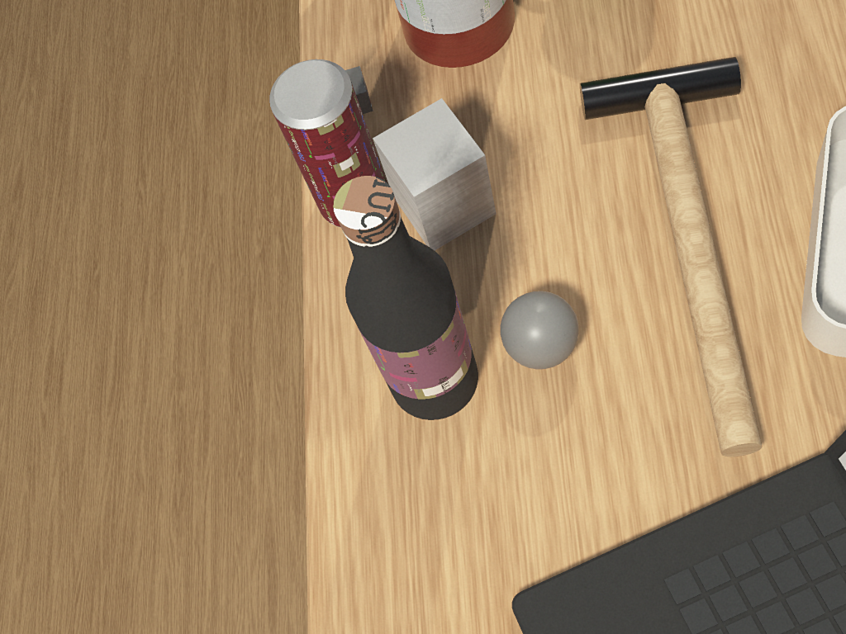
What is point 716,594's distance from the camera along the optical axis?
63.9 cm

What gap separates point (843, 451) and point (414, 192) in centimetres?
30.6

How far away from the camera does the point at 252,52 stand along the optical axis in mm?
1906

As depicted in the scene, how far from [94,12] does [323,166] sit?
1.46m

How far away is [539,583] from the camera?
660 millimetres

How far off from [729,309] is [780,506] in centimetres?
12.9

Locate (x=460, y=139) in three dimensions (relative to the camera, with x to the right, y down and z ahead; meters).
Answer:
(0.025, -0.116, 0.722)

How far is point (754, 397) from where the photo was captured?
27.46 inches

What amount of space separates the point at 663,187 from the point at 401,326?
0.25 metres

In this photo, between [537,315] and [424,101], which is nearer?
[537,315]

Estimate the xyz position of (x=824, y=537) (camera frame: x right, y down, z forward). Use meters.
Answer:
(0.235, 0.129, 0.644)

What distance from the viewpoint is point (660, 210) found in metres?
0.76

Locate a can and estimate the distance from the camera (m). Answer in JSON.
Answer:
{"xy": [324, 129], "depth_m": 0.681}

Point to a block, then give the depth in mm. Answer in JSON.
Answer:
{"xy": [436, 174], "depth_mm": 714}

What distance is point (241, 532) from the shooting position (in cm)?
154.6

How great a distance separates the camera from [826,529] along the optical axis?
644mm

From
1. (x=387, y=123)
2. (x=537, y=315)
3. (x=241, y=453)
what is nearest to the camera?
(x=537, y=315)

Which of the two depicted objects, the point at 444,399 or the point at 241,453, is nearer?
the point at 444,399

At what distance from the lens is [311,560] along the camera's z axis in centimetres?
69.8
